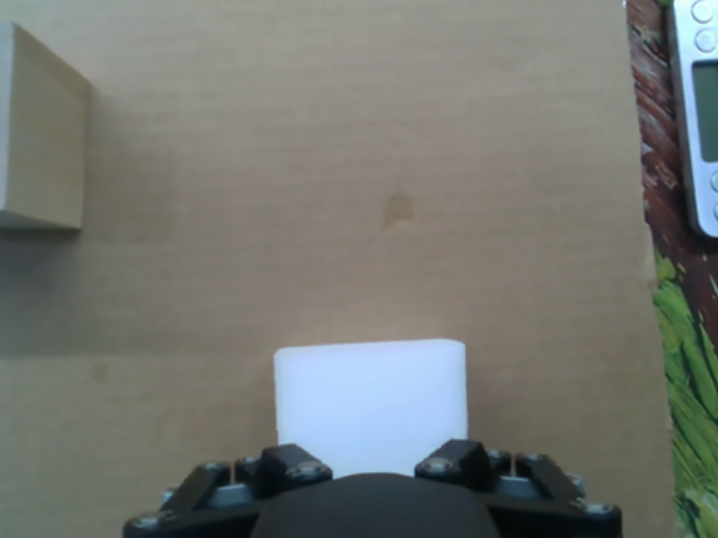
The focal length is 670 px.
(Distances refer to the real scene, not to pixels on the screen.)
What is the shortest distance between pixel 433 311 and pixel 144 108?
140 mm

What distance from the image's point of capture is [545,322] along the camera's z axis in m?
0.275

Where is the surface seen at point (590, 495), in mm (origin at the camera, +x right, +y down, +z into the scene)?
(94, 93, 275)

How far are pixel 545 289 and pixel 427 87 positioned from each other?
0.315 feet

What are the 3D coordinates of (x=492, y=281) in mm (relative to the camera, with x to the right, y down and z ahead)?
(55, 5, 274)

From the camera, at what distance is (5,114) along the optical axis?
0.208 metres

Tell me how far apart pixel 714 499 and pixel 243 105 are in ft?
0.836

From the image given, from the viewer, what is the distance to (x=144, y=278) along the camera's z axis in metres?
0.267

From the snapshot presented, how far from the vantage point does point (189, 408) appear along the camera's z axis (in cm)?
26.6

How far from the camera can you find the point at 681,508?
28.1 centimetres

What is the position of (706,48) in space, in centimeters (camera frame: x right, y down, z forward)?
(14.5, -9.2, 27.7)

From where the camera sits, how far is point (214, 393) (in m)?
0.267

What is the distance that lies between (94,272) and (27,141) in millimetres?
63

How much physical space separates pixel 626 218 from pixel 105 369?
0.714 ft

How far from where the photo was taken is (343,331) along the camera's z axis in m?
0.271

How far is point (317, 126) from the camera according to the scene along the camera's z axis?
0.894 feet

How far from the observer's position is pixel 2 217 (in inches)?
8.76

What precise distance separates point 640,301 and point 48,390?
0.238 meters
